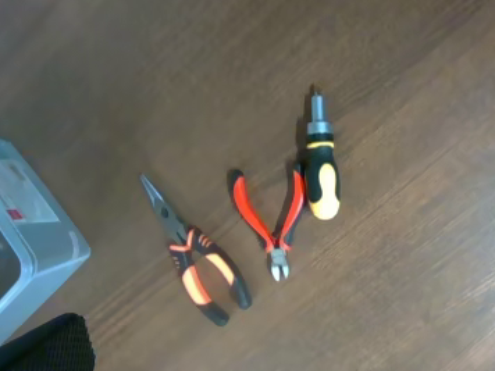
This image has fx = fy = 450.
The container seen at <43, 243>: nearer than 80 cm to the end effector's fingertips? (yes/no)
Yes

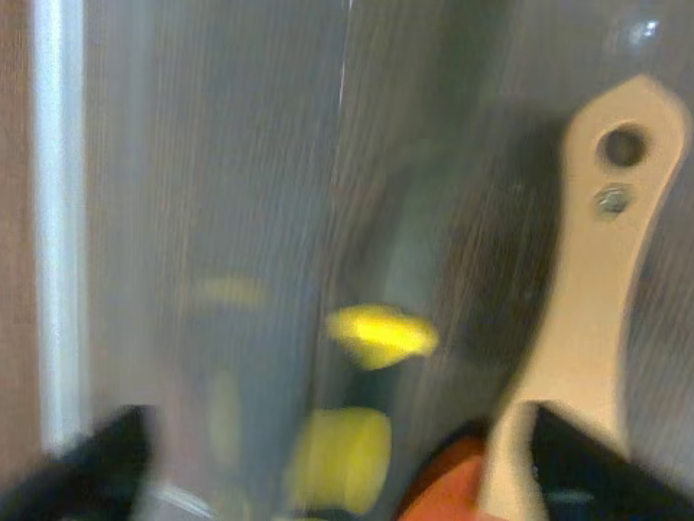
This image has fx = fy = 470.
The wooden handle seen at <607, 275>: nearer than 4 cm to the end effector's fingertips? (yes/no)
No

